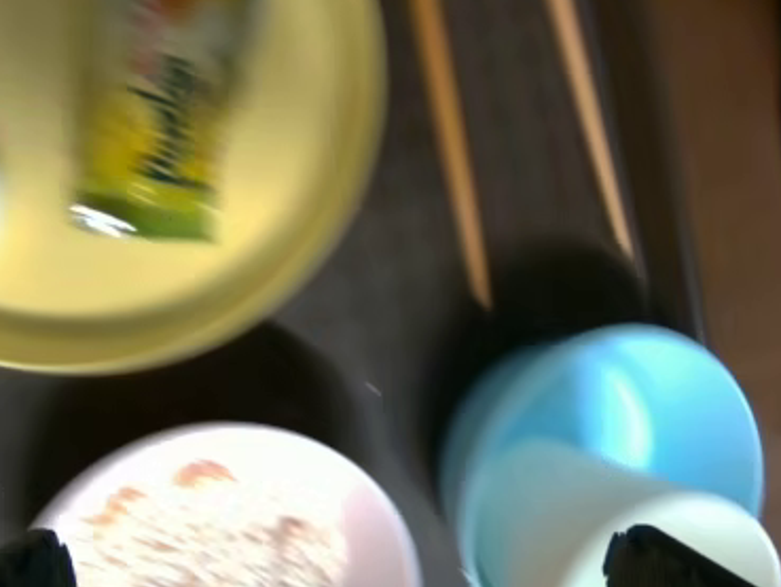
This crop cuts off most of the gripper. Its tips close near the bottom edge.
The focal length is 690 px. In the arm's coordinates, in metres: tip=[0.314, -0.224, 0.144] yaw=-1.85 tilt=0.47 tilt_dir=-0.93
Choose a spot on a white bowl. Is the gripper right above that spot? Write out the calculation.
White bowl: at (267, 454)
Spot straight below the gripper: (208, 381)
Offset right in the image ≈ 0.016 m
Offset up in the image ≈ -0.019 m
Image right, in the arm's axes = (cos(yaw), sin(yaw)) = (cos(-1.85), sin(-1.85)) = (-0.276, -0.961)
Image up, in the arm's axes = (-sin(yaw), cos(yaw)) = (0.961, -0.276)
Move = offset right · image right + offset up · image up = 0.016 · (-0.276, -0.961) + (-0.019) · (0.961, -0.276) = (-0.023, -0.010) m
Target = tip + move = (0.314, -0.224) + (-0.023, -0.010) = (0.291, -0.234) m
Distance to move = √((-0.023)² + (-0.010)²) = 0.025 m
Lined up (within 0.02 m)? 0.025 ≥ 0.02, so no
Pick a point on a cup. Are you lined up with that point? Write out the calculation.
Cup: at (553, 499)
Spot straight below the gripper: (208, 381)
Offset right in the image ≈ 0.098 m
Offset up in the image ≈ -0.029 m
Image right, in the arm's axes = (cos(yaw), sin(yaw)) = (cos(-1.85), sin(-1.85)) = (-0.276, -0.961)
Image up, in the arm's axes = (-sin(yaw), cos(yaw)) = (0.961, -0.276)
Move = offset right · image right + offset up · image up = 0.098 · (-0.276, -0.961) + (-0.029) · (0.961, -0.276) = (-0.055, -0.086) m
Target = tip + move = (0.314, -0.224) + (-0.055, -0.086) = (0.259, -0.310) m
Distance to move = √((-0.055)² + (-0.086)²) = 0.102 m
Lined up (within 0.02 m)? 0.102 ≥ 0.02, so no
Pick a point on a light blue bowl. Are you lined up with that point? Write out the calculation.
Light blue bowl: at (619, 393)
Spot straight below the gripper: (208, 381)
Offset right in the image ≈ 0.161 m
Offset up in the image ≈ -0.009 m
Image right, in the arm's axes = (cos(yaw), sin(yaw)) = (cos(-1.85), sin(-1.85)) = (-0.276, -0.961)
Image up, in the arm's axes = (-sin(yaw), cos(yaw)) = (0.961, -0.276)
Move = offset right · image right + offset up · image up = 0.161 · (-0.276, -0.961) + (-0.009) · (0.961, -0.276) = (-0.053, -0.152) m
Target = tip + move = (0.314, -0.224) + (-0.053, -0.152) = (0.261, -0.376) m
Distance to move = √((-0.053)² + (-0.152)²) = 0.161 m
Lined up (within 0.02 m)? 0.161 ≥ 0.02, so no
